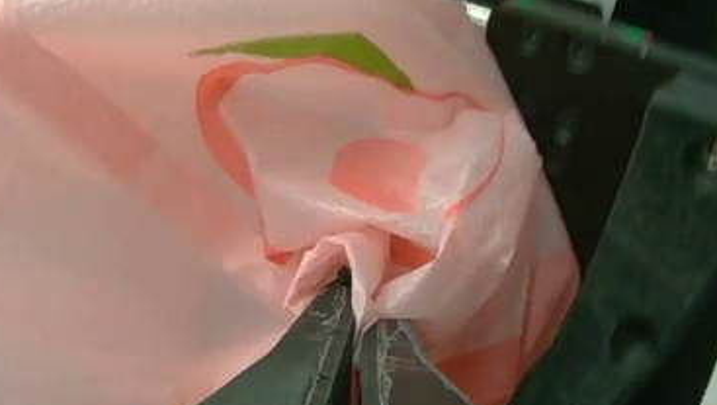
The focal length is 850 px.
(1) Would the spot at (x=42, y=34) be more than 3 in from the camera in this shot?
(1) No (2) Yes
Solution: (2) Yes
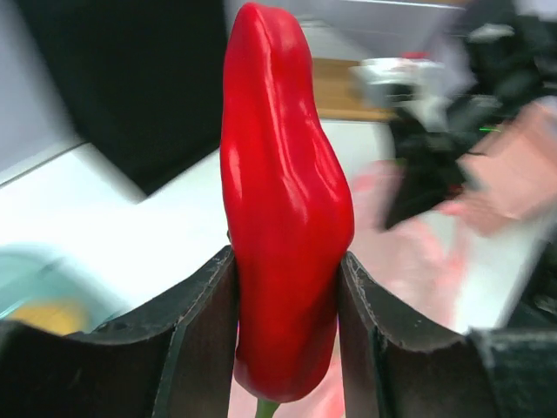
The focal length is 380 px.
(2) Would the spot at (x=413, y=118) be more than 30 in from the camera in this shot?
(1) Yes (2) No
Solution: (2) No
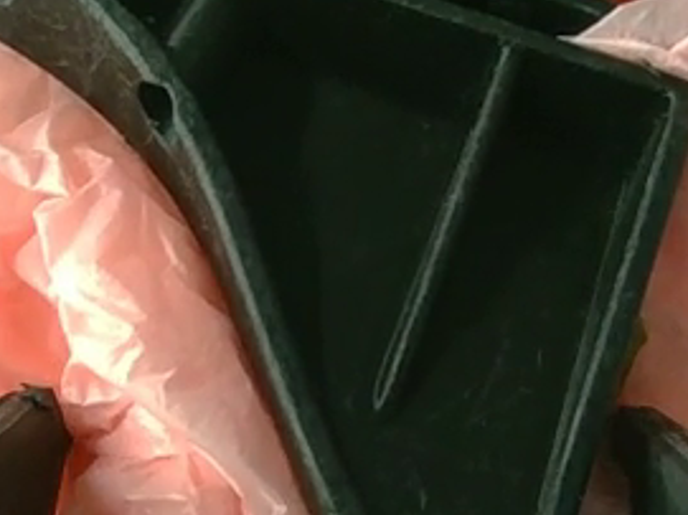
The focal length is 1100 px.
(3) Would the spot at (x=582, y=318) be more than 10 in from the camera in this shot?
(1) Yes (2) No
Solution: (2) No
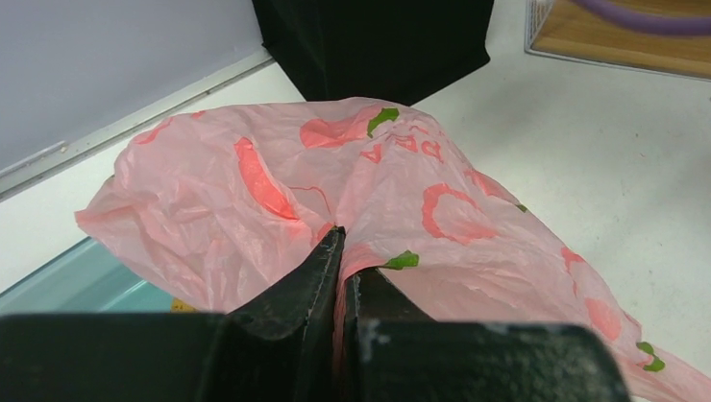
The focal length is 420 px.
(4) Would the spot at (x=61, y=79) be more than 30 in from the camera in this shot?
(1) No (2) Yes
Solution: (1) No
